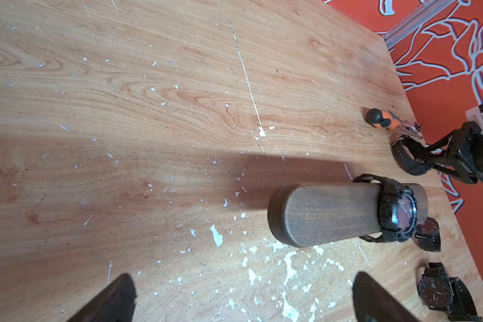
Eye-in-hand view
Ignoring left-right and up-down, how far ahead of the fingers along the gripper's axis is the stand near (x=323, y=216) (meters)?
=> 0.085
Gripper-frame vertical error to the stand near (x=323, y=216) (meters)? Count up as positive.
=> -0.039
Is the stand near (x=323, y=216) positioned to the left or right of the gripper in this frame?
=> right
